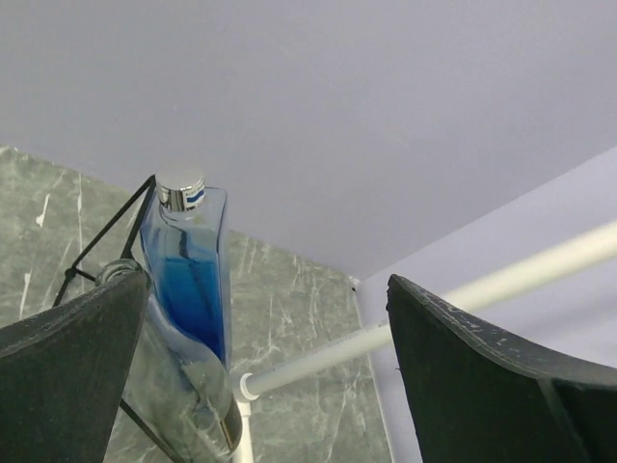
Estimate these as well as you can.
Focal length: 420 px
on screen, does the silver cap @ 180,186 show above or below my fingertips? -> above
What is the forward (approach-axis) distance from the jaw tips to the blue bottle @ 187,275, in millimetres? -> 108 mm
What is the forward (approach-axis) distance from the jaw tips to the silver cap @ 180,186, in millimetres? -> 127 mm
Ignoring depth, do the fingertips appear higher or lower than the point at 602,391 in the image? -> higher
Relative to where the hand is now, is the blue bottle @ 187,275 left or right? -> left
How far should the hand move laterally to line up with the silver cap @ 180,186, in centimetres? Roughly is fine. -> left 7 cm
